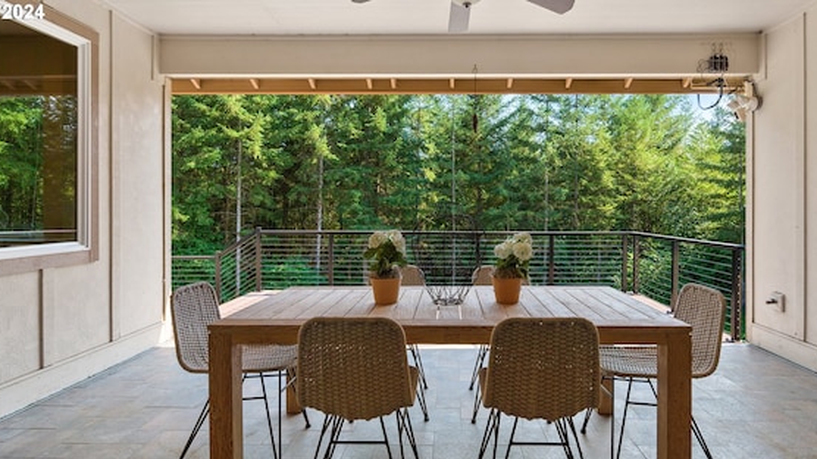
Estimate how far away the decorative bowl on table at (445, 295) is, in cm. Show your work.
Opposite edges: (425, 287), (471, 288)
Physical size ~ 21.4 cm
Apparent size = sqrt((471 - 425)**2 + (288 - 287)**2) = 46 px
Focal length ~ 680 px
Distance = focal length * physical size / apparent size = 680 * 21.4 / 46 = 316.3 cm
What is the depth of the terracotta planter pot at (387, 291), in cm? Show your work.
Opposite edges: (370, 284), (401, 284)
Physical size ~ 13.6 cm
Apparent size = 401 - 370 = 31 px
Distance = focal length * physical size / apparent size = 680 * 13.6 / 31 = 298.3 cm
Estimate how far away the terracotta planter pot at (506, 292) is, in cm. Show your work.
Opposite edges: (492, 285), (522, 285)
Physical size ~ 13.4 cm
Apparent size = 522 - 492 = 30 px
Distance = focal length * physical size / apparent size = 680 * 13.4 / 30 = 303.7 cm
